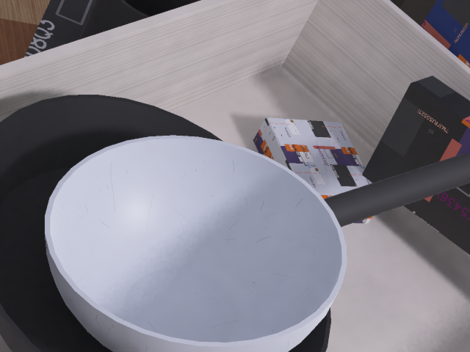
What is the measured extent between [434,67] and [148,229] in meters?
0.343

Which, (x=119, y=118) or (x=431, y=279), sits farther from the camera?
(x=431, y=279)

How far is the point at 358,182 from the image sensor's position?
0.982 m

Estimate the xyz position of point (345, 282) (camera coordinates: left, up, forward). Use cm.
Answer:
(-8.4, -8.1, 93.3)

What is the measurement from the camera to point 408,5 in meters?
2.544

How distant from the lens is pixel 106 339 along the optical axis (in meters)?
0.660

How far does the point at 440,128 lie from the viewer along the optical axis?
37.04 inches

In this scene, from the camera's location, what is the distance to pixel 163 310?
0.740 m

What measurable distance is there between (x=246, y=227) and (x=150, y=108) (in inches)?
4.10

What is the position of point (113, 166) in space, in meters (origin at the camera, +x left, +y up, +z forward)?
(0.074, 0.006, 0.754)

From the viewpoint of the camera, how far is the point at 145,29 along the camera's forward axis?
0.858 m

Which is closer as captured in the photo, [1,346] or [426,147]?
[1,346]

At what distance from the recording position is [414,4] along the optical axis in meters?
2.547

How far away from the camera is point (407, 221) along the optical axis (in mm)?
1019

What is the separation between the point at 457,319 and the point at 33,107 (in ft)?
1.277

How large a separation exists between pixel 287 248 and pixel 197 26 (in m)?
0.229

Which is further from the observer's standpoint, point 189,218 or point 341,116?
point 341,116
